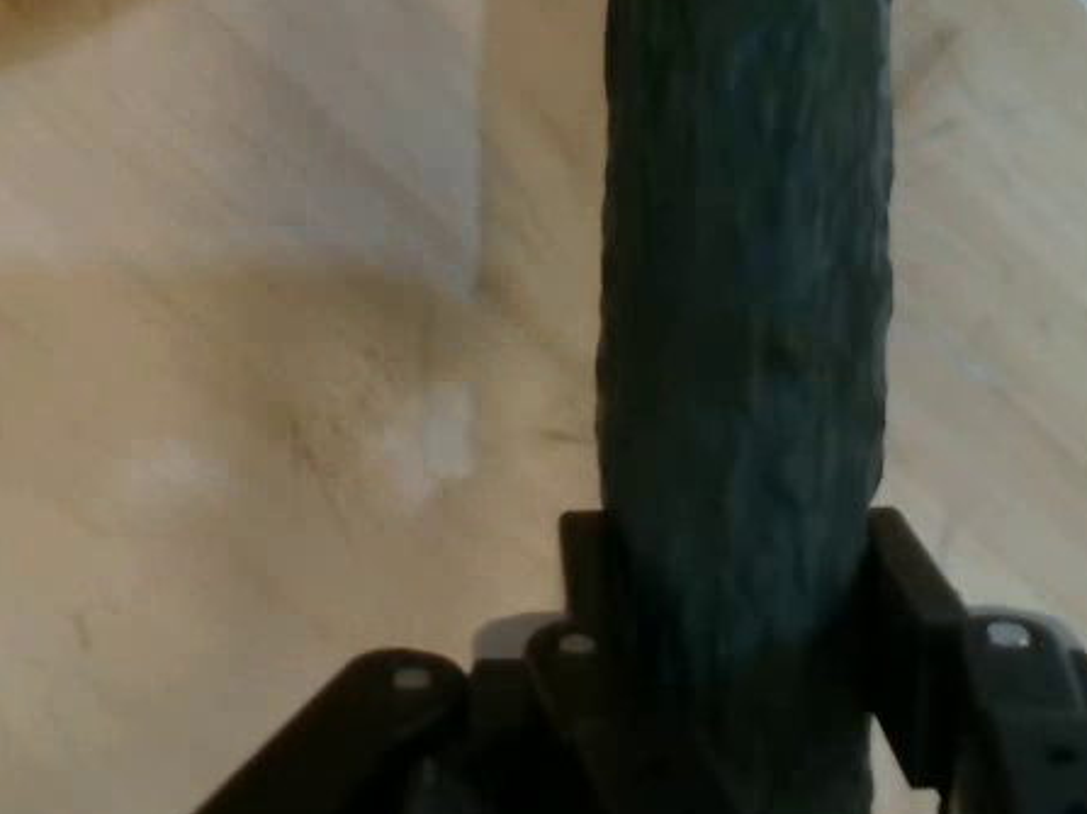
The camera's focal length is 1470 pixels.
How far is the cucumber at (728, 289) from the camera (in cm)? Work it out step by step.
Physical span ≈ 3.1 cm
Opposite edges: (603, 286), (890, 293)
Apparent span = √((890 − 603)² + (293 − 286)²) = 287 px
Distance = focal length × physical span ÷ apparent span = 1470 × 3.1 ÷ 287 = 15.9 cm
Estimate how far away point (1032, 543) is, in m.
0.27
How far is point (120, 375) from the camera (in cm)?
26.1
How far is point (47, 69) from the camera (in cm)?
26.6
